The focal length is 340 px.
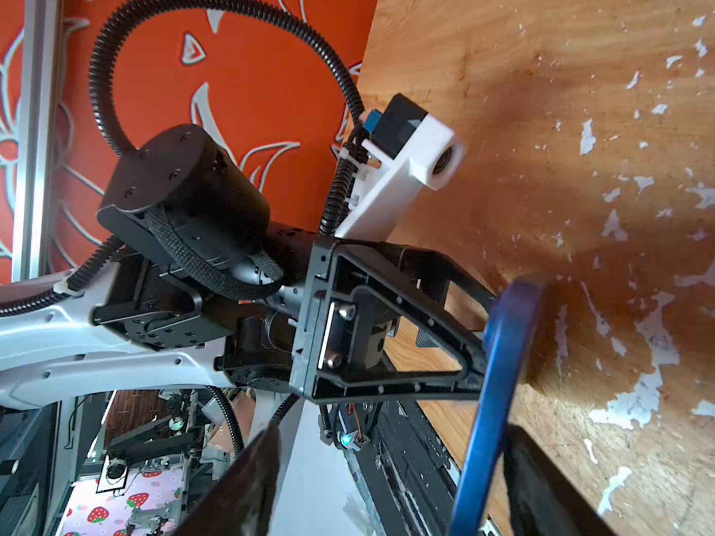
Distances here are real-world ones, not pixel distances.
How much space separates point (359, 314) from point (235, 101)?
563mm

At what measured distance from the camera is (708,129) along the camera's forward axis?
136 mm

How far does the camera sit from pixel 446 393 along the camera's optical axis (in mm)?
135

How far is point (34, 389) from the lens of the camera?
1.058 feet

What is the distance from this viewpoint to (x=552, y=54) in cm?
21.9

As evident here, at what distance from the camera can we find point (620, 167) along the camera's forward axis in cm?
17.0

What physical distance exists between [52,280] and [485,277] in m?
0.347

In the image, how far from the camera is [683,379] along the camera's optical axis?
0.137m

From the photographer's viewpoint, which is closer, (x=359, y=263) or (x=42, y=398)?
(x=359, y=263)

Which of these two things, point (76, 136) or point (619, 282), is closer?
point (619, 282)

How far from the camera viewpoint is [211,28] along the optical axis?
1.792 ft

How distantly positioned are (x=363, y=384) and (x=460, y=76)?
29.3 centimetres

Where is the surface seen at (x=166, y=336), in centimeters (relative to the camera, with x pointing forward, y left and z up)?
(25.7, 13.1, -4.4)

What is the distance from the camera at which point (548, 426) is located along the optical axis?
0.192 meters

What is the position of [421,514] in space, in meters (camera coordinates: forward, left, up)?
(0.288, -0.055, -0.189)

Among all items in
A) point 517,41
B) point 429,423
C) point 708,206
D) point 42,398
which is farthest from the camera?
point 42,398

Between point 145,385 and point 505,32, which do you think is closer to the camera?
point 505,32

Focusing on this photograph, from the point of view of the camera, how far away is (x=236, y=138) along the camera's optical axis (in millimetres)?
613

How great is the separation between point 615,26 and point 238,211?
242 millimetres

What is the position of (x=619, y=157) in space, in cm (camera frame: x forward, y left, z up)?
(17.1, -14.4, 5.7)

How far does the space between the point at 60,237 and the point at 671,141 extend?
29.72 inches

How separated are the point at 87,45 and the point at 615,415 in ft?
2.356

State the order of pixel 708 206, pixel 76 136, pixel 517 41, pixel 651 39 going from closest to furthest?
1. pixel 708 206
2. pixel 651 39
3. pixel 517 41
4. pixel 76 136
